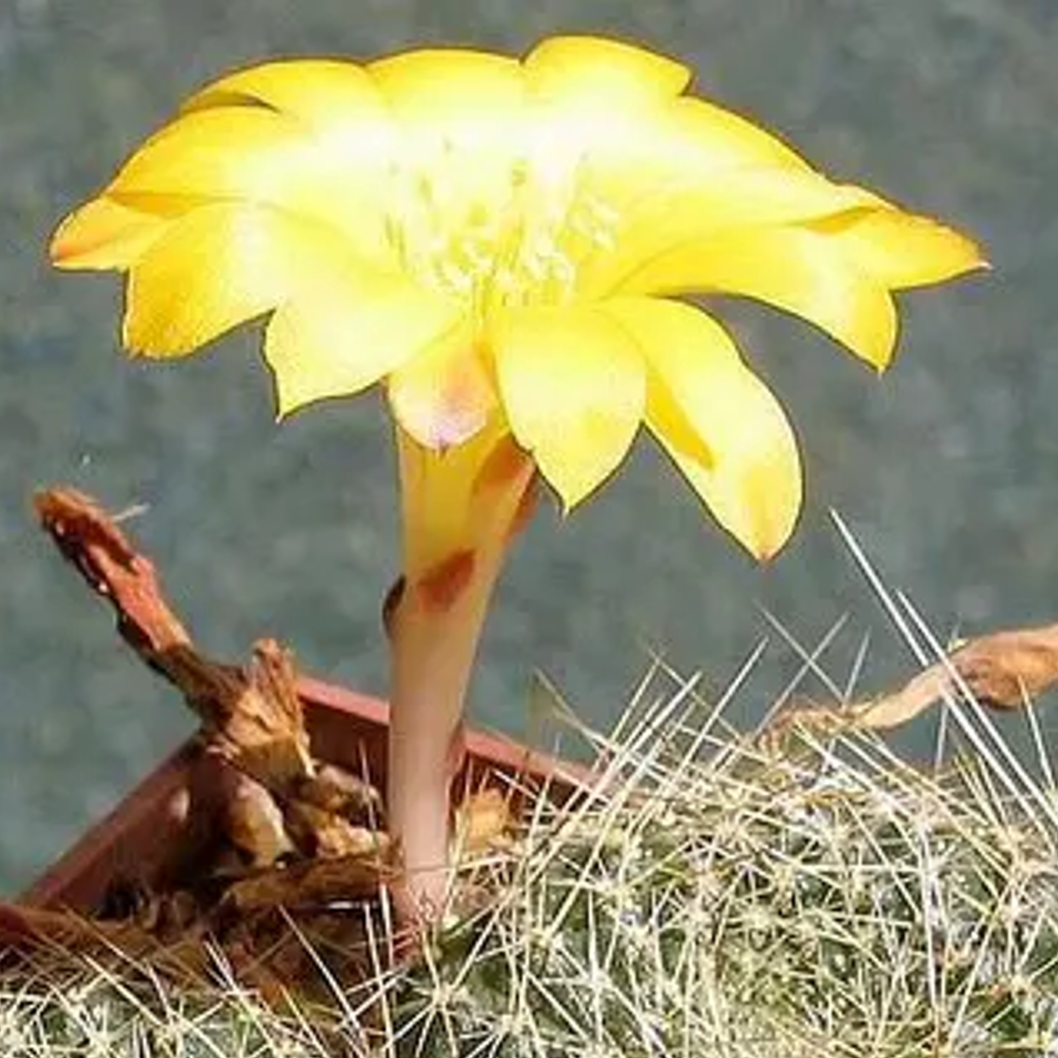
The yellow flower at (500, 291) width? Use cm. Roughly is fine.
4
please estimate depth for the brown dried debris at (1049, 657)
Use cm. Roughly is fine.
25
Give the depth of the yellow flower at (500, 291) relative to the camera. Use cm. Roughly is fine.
22
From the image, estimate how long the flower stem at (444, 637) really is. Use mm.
22
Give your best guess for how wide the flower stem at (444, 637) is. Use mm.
4
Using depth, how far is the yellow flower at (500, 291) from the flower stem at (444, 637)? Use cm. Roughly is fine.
2
